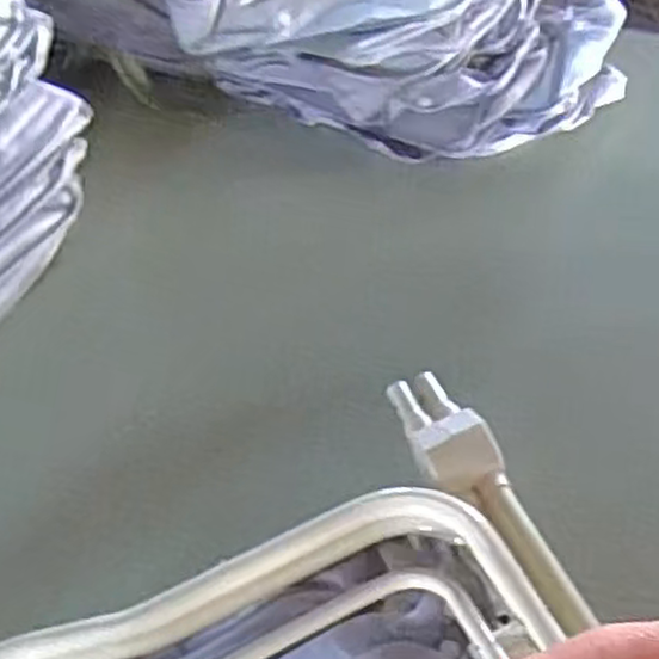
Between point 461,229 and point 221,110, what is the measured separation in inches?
14.09

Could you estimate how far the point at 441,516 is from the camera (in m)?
0.573

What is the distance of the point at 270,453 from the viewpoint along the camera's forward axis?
2.570 feet

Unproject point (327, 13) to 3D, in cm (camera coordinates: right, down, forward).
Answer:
(0.0, -34.2, 99.8)

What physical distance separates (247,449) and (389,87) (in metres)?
0.421

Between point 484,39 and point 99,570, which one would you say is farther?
point 484,39

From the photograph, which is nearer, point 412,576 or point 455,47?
point 412,576

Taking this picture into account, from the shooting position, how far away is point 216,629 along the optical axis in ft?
1.971

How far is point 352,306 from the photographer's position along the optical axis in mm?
872

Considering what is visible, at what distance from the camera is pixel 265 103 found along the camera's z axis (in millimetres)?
1076

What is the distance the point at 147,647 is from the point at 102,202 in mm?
566

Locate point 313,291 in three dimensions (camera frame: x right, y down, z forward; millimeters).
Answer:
(-14, -36, 891)

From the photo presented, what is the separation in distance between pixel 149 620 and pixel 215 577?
0.160 ft

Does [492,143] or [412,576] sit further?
[492,143]

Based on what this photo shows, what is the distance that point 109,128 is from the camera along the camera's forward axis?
3.666 feet

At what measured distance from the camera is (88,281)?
947 millimetres

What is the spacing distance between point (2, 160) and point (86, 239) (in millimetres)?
135

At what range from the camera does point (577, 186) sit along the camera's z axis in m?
0.958

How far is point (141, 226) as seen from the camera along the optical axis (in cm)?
99.8

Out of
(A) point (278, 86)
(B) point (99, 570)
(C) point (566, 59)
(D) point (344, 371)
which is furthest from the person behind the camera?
(A) point (278, 86)

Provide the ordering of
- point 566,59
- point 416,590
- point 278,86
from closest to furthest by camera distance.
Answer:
point 416,590, point 566,59, point 278,86

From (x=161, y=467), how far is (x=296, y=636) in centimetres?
24.7

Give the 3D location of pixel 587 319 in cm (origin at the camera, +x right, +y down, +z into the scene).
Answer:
(25.8, -1.0, 87.5)
